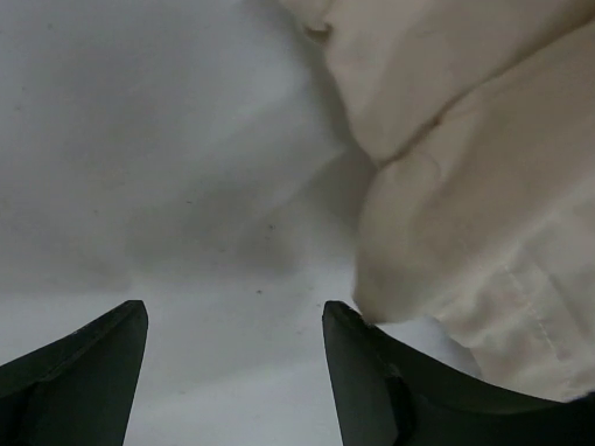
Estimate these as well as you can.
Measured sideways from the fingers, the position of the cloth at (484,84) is 0.06 m to the right.
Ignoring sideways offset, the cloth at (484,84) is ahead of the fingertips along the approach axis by 0.02 m.
